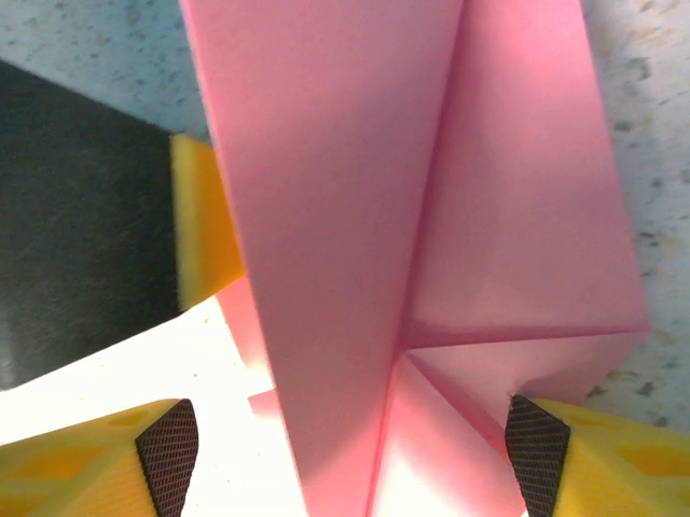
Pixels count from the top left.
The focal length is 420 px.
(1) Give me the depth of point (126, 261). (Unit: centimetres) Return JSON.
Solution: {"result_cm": 8}
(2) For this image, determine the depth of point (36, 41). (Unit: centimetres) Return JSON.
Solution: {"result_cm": 16}
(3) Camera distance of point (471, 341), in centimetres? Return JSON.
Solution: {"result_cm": 10}
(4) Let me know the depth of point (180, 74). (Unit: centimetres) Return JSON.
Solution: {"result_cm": 13}
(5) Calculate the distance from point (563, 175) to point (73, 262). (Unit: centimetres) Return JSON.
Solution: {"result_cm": 10}
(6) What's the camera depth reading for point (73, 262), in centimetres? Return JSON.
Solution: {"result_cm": 8}
